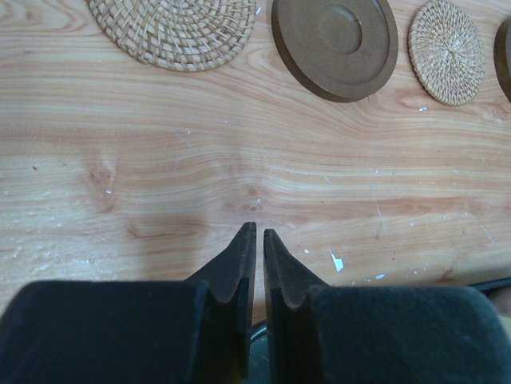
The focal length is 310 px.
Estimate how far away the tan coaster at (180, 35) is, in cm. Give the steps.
Real span ≈ 8.8 cm
Edge pixels: (107, 35), (248, 35)
Span in the image = 248 - 107 = 141 px
Depth = focal length * real span / span in the image = 310 * 8.8 / 141 = 19.3 cm
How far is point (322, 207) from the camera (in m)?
0.230
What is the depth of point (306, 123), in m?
0.229
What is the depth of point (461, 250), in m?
0.283
